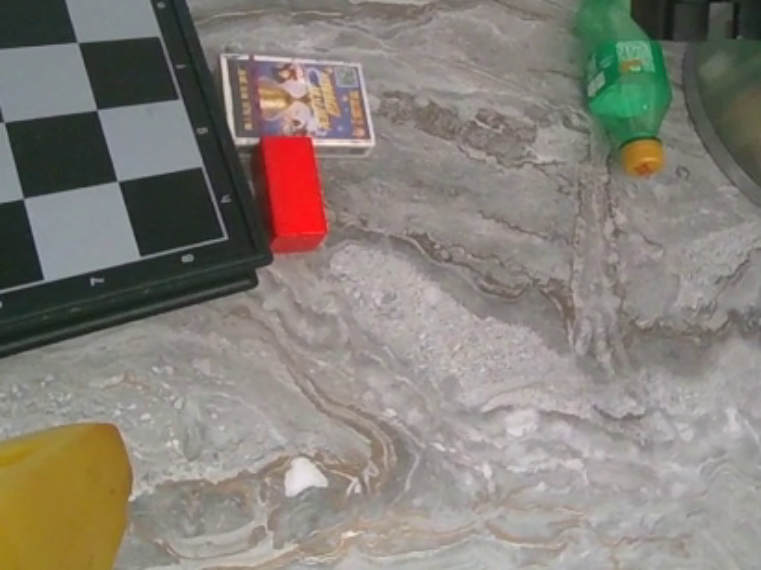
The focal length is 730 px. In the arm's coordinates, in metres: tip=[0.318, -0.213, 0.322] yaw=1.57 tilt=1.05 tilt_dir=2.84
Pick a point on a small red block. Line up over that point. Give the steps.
Small red block: pixel (286, 160)
Where the gripper would land: (181, 568)
Gap right in the image ≈ 0.011 m
Gap up in the image ≈ 0.200 m
Image right, in the arm's axes = (cos(yaw), sin(yaw)) = (cos(1.57), sin(1.57)) = (0.001, 1.000)
Image up, in the arm's axes = (-sin(yaw), cos(yaw)) = (-1.000, 0.001)
Move = gap right · image right + gap up · image up = 0.011 · (0.001, 1.000) + 0.200 · (-1.000, 0.001) = (-0.200, 0.011) m
Target = tip + move = (0.318, -0.213) + (-0.200, 0.011) = (0.118, -0.202) m
Length of the move = √((-0.200)² + 0.011²) = 0.200 m
Lined up before the move (within 0.02 m)? 0.200 ≥ 0.02, so no
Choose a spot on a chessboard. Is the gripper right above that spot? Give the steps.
Chessboard: pixel (64, 195)
Where the gripper would land: (181, 568)
Gap right in the image ≈ -0.087 m
Gap up in the image ≈ 0.148 m
Image right, in the arm's axes = (cos(yaw), sin(yaw)) = (cos(1.57), sin(1.57)) = (0.001, 1.000)
Image up, in the arm's axes = (-sin(yaw), cos(yaw)) = (-1.000, 0.001)
Move = gap right · image right + gap up · image up = -0.087 · (0.001, 1.000) + 0.148 · (-1.000, 0.001) = (-0.148, -0.087) m
Target = tip + move = (0.318, -0.213) + (-0.148, -0.087) = (0.170, -0.300) m
Length of the move = √((-0.148)² + (-0.087)²) = 0.172 m
Lined up (within 0.02 m)? 0.172 ≥ 0.02, so no
